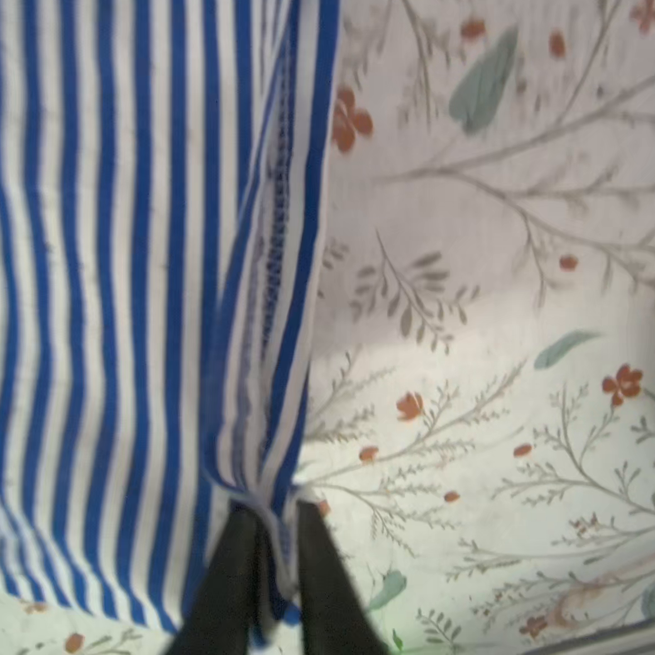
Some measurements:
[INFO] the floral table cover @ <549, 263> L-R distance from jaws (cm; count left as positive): -10.8
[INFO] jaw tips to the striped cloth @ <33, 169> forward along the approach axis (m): 0.053
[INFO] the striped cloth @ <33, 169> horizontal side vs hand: left
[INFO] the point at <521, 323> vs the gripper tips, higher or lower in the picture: higher
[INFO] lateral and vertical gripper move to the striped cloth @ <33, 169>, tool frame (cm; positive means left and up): (6.9, 7.3)
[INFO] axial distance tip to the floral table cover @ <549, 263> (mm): 75
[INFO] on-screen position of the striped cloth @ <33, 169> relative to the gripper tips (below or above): above
